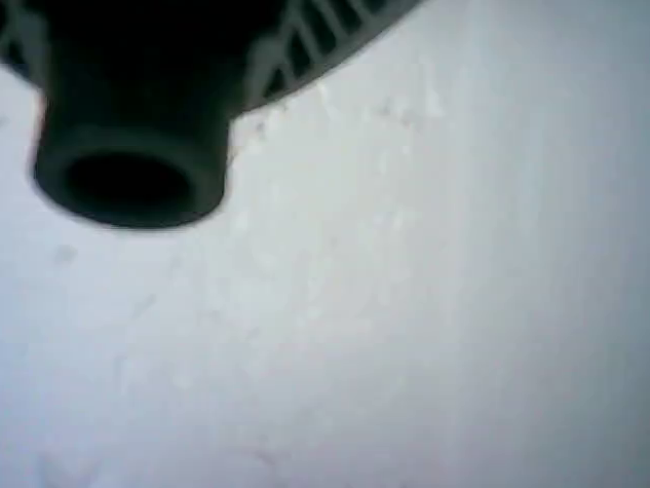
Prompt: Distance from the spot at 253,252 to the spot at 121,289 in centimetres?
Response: 7 cm

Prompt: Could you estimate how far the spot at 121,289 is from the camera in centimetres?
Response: 24 cm

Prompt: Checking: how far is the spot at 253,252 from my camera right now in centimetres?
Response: 23 cm

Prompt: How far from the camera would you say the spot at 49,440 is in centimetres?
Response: 25 cm

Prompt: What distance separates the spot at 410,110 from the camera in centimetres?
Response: 22 cm

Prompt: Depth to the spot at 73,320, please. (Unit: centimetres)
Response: 24 cm

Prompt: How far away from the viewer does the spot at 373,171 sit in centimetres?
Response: 23 cm

